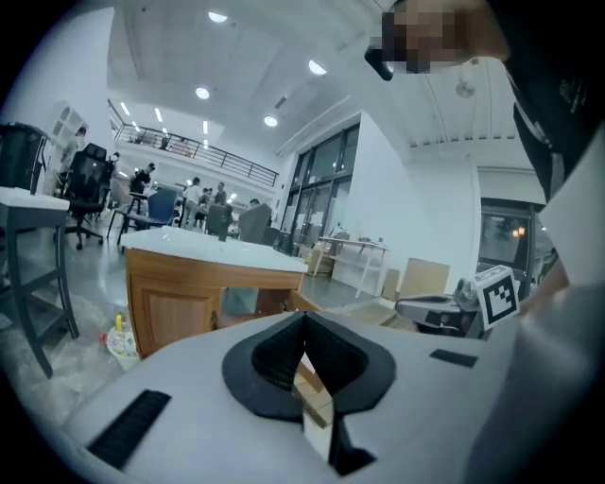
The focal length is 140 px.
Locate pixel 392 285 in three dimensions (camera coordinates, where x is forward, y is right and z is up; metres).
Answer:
(2.027, 1.418, -0.723)

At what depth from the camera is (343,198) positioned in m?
3.69

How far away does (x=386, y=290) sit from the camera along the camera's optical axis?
2088mm

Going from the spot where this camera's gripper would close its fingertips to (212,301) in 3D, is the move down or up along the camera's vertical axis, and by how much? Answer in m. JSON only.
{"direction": "down", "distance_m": 0.135}

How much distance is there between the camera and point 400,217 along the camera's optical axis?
85.35 inches

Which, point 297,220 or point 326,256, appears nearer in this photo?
point 326,256

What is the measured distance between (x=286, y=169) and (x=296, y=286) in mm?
6324

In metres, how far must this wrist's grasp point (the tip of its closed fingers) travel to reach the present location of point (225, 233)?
0.69

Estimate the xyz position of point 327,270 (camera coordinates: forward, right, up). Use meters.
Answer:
(2.837, 0.471, -0.606)

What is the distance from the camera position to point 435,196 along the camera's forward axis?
173.7 centimetres

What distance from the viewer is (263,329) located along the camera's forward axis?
0.07m

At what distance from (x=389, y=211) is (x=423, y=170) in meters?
0.95

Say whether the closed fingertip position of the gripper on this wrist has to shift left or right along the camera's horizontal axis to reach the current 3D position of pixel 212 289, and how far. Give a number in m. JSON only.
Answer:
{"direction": "left", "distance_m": 0.289}

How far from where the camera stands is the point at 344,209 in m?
3.59

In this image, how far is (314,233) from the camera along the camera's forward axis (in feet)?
14.24

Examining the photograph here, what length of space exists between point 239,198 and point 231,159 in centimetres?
171.2

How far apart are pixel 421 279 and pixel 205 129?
7.92 metres

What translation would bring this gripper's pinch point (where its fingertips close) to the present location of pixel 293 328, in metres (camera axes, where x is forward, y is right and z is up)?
(-0.021, -0.015, -0.006)

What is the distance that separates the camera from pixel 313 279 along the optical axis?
2462 mm

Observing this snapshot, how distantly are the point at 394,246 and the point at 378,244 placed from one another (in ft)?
1.94

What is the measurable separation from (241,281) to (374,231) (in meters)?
2.59

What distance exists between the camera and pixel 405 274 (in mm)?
1944

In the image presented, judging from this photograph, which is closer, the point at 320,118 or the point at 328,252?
the point at 328,252

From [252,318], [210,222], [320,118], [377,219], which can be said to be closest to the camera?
[252,318]

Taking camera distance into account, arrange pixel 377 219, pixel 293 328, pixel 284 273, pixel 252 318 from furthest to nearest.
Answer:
pixel 377 219 > pixel 252 318 > pixel 284 273 > pixel 293 328

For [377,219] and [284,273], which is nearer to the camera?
[284,273]

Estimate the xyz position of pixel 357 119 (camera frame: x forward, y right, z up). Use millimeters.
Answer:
(3416, 1621, 3688)
